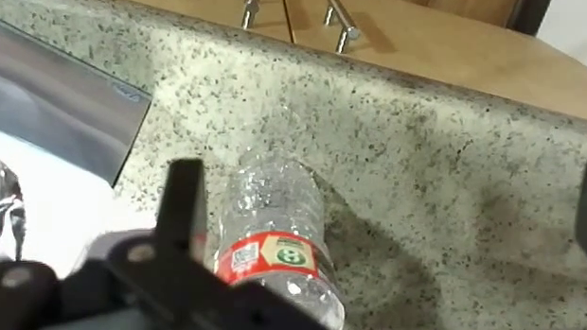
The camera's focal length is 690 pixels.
Give the depth of the spot at (132, 328) relative to the camera. [cm]
11.5 cm
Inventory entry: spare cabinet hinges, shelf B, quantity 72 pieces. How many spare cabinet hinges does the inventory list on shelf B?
The inventory lists 72 pieces.
Find the depth of the spot at (233, 204). [cm]
43.9 cm
Can you tell me whether the spot at (40, 33) or the spot at (388, 8) is closer to the camera?
the spot at (40, 33)
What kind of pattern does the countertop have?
The countertop has a speckled pattern of dark flecks on a pale background.
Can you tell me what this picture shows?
A clear plastic bottle with a red label lies on a speckled countertop near a dark gripper, with wooden cabinet fronts and metal handles at the top.
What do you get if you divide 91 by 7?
It's 13.
Between the spot at (368, 309) and the bottle @ (277, 250), which is further from where the shot was taken?
the spot at (368, 309)
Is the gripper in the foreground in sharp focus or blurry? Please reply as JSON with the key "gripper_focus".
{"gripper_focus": "blurry"}
